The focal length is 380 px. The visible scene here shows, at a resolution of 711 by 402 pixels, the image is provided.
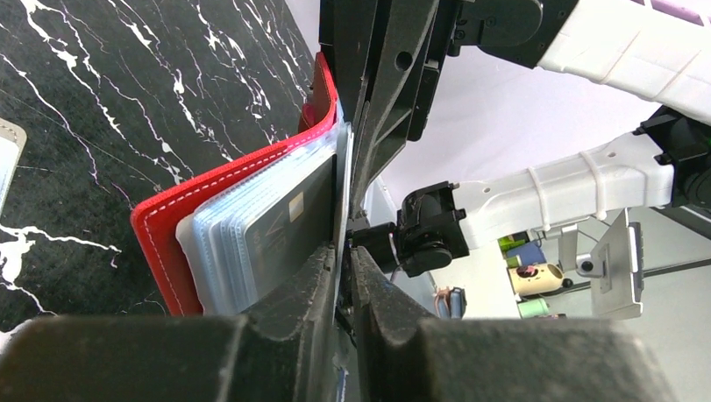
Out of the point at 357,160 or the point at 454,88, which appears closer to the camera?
the point at 357,160

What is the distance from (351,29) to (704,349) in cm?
304.0

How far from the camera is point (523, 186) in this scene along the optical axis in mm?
396

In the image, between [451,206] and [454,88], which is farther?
[454,88]

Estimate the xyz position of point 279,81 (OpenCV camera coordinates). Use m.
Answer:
(-0.089, -0.139, 0.442)

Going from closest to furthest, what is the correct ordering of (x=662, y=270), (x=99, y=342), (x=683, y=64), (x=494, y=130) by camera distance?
(x=99, y=342), (x=683, y=64), (x=494, y=130), (x=662, y=270)

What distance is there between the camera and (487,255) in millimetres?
2903

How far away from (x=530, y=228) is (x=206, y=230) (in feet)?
1.205

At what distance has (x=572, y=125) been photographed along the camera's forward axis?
2.152ft

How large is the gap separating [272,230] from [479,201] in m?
0.317

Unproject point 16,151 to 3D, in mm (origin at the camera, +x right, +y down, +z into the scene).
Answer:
(-138, -20, 150)

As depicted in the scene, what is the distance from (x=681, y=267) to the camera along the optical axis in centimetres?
254.7

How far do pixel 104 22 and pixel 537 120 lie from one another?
2.085ft

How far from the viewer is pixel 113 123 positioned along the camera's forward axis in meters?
0.212

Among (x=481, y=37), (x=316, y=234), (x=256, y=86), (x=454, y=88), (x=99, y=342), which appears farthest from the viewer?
(x=454, y=88)

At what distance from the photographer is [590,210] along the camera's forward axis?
0.383 m

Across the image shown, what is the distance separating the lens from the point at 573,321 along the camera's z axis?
0.034 metres

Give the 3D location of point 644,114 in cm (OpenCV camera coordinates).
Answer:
(48.0, -14.4, 63.2)

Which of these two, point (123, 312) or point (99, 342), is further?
point (123, 312)

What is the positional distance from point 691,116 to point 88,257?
0.438 m

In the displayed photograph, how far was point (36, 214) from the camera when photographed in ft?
0.527

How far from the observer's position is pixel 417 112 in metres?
0.233
